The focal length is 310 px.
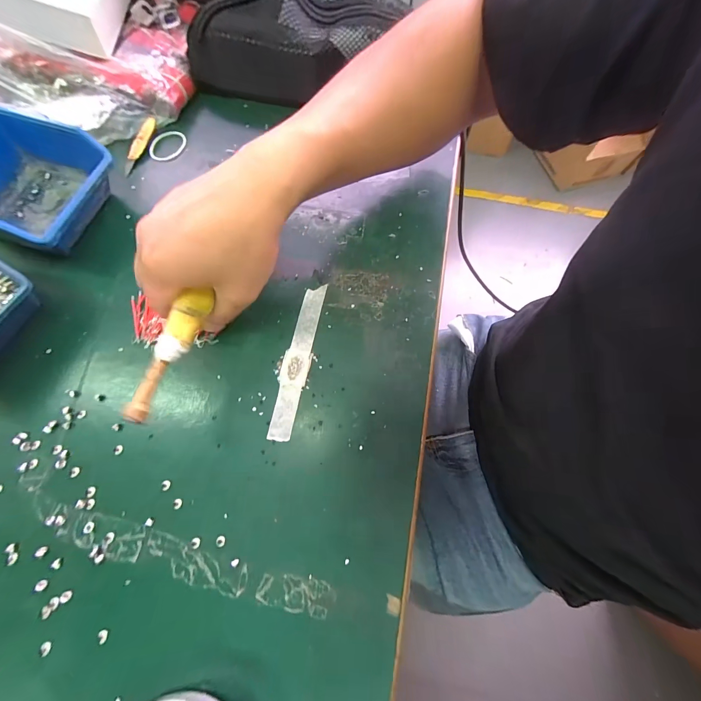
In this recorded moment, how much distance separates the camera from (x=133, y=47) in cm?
35.2

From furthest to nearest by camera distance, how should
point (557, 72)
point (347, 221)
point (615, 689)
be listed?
point (615, 689) → point (347, 221) → point (557, 72)

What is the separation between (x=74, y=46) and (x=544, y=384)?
1.918 feet

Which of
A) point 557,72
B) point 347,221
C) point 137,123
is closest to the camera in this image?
point 557,72

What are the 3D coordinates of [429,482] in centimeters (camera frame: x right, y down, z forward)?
(9.5, 16.0, 37.9)

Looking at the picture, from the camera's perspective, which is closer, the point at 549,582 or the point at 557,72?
the point at 557,72

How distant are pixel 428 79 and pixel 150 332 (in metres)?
0.29

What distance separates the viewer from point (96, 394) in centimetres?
25.7

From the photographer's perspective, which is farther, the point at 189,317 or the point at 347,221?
the point at 347,221

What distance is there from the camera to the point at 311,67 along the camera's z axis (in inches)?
12.97

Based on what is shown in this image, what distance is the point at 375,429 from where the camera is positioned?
0.824 feet

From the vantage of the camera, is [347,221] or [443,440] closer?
[347,221]

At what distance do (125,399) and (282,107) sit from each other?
1.195ft

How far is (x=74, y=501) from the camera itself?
0.23m

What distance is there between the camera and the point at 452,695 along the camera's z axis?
815mm

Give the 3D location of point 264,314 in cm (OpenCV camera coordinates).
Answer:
(-7.8, -3.3, 28.4)

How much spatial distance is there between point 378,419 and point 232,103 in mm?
403

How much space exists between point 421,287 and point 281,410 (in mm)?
168

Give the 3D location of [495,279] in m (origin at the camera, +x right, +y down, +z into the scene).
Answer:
(0.551, -0.271, 1.196)

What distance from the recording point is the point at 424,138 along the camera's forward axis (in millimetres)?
262

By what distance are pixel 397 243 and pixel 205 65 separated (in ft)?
0.97

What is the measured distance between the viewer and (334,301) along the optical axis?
290 millimetres

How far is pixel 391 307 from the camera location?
0.947 feet
